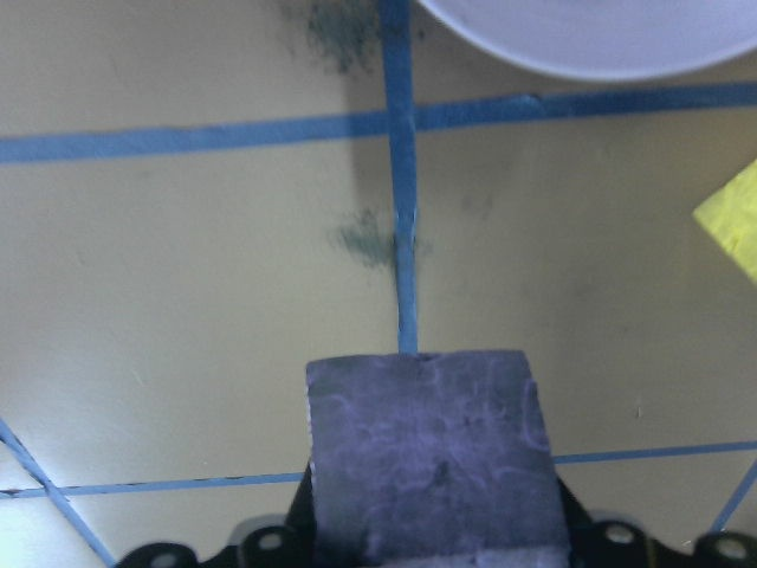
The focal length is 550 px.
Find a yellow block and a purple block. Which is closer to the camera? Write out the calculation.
Yellow block: at (726, 215), depth ~ 23.1 cm
Purple block: at (432, 464), depth ~ 11.7 cm
Comparison: 11.7 < 23.1
Answer: purple block
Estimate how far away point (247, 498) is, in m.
0.377
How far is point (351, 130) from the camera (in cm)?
21.2
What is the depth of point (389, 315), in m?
0.275
